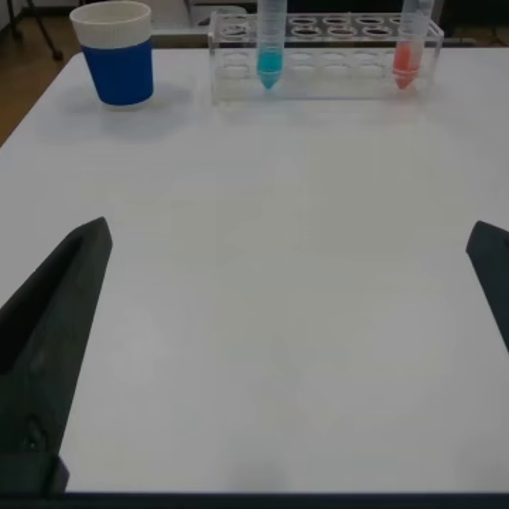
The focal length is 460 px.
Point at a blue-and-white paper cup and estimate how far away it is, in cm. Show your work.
Position in the image: (112, 41)
Edges: (84, 54), (150, 52)
Size in pixels = √((150 - 84)² + (54 - 52)²) = 66 px
Physical size ≈ 6.4 cm
Distance = focal length × physical size / size in pixels = 460 × 6.4 / 66 = 44.6 cm
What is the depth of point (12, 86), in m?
2.258
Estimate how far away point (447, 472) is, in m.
0.217
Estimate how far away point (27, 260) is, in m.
0.321
